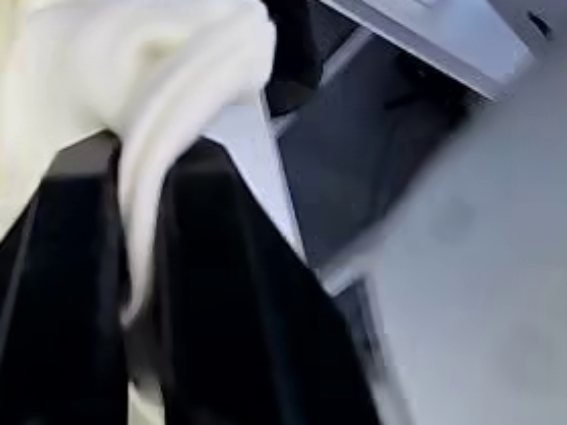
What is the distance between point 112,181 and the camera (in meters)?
0.07

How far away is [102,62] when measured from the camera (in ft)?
0.29

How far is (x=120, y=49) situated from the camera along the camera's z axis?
86 mm

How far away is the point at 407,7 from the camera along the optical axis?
108.0cm
